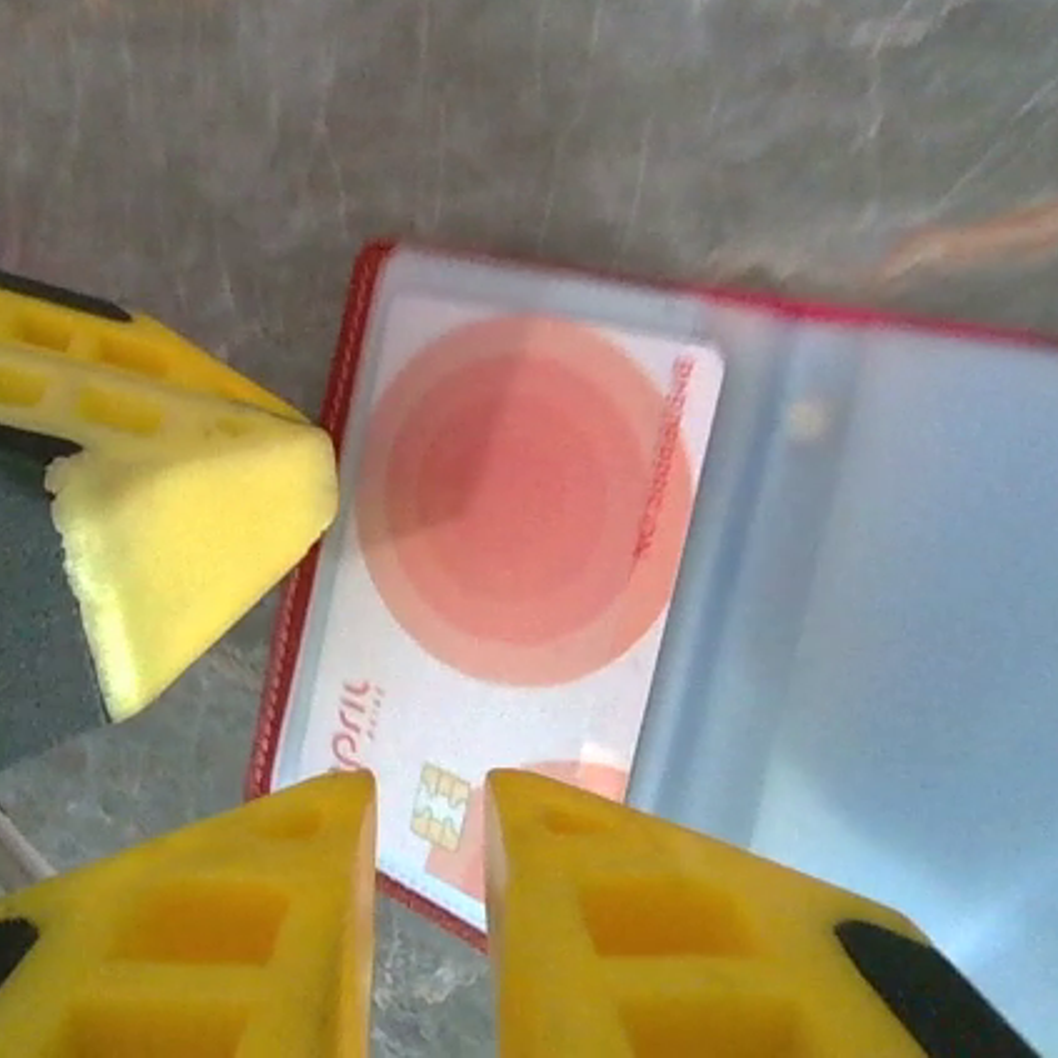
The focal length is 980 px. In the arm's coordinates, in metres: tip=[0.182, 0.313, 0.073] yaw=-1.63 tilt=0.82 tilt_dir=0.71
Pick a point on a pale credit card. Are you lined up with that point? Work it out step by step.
Pale credit card: pixel (536, 496)
Spot straight below the gripper: (646, 740)
Gap right in the image ≈ -0.016 m
Gap up in the image ≈ 0.033 m
Image right, in the arm's axes = (cos(yaw), sin(yaw)) = (cos(-1.63), sin(-1.63)) = (-0.059, -0.998)
Image up, in the arm's axes = (-sin(yaw), cos(yaw)) = (0.998, -0.059)
Move = gap right × image right + gap up × image up = -0.016 × (-0.059, -0.998) + 0.033 × (0.998, -0.059) = (0.034, 0.014) m
New position = tip + move = (0.182, 0.313) + (0.034, 0.014) = (0.216, 0.327) m
Distance to move = √(0.034² + 0.014²) = 0.037 m
Lined up (within 0.02 m)? 0.037 ≥ 0.02, so no
